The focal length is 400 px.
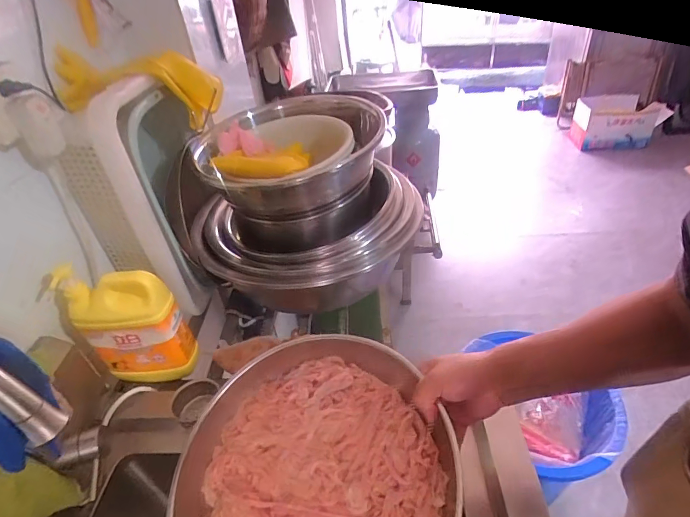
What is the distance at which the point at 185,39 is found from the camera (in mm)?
852

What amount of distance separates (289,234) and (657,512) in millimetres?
612

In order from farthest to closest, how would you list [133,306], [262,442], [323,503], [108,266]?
[108,266] > [133,306] > [262,442] > [323,503]

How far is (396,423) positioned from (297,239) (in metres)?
0.385

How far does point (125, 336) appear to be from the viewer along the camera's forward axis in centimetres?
63.1

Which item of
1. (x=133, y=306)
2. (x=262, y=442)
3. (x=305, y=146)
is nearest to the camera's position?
(x=262, y=442)

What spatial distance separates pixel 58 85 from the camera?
67.9cm

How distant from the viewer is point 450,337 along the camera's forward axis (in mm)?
1851

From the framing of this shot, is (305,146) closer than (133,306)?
No

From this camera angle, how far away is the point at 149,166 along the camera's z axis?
928 mm

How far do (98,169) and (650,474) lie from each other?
739 millimetres

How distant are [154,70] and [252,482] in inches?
26.00

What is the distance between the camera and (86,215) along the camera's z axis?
690 millimetres

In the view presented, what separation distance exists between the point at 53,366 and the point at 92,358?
0.141 meters

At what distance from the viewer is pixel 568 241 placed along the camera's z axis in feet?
7.087

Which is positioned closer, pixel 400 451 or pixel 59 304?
pixel 400 451

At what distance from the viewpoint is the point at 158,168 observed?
36.87 inches

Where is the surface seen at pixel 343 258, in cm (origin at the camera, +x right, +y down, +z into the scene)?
(-0.3, 0.0, 69.7)

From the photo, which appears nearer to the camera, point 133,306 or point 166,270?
point 133,306

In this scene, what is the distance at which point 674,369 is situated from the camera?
405 millimetres

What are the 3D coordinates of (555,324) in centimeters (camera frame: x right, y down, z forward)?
(95.6, 30.3, 183.3)

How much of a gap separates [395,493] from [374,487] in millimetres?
24

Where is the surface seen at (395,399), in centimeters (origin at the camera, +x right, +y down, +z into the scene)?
(6.6, 18.3, 52.2)
